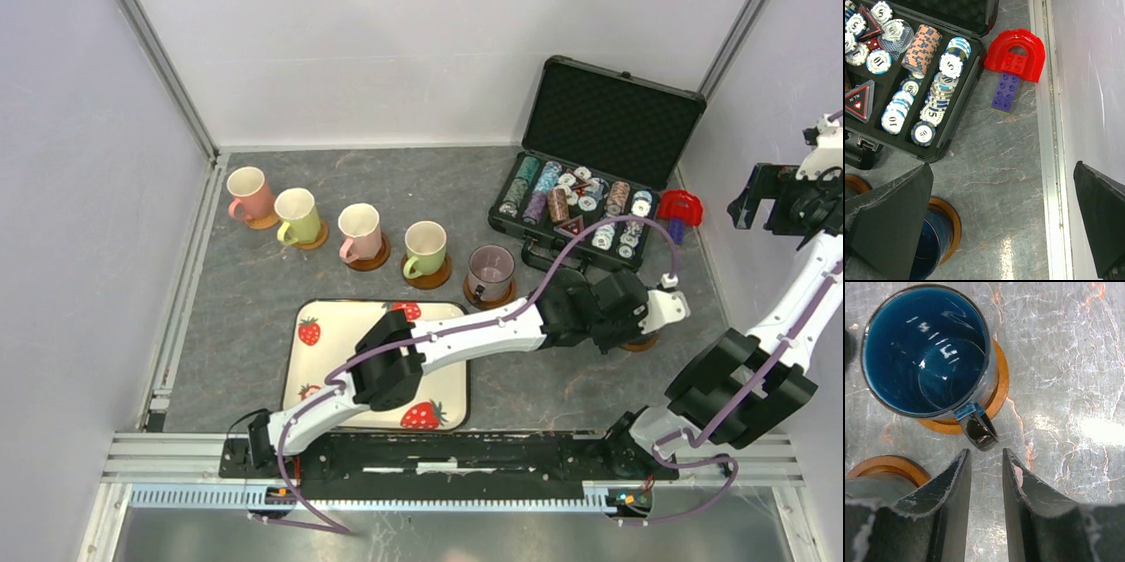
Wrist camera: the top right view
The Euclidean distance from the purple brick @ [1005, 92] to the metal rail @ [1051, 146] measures 11.8 centimetres.
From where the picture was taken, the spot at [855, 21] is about 41.7 centimetres away.
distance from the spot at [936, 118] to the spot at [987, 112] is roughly 8.9 centimetres
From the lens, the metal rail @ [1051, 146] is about 41.9 centimetres away.
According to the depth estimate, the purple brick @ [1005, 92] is 41.9 centimetres from the camera.
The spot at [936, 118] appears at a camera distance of 40.4 centimetres.
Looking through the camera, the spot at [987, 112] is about 43.7 centimetres away.
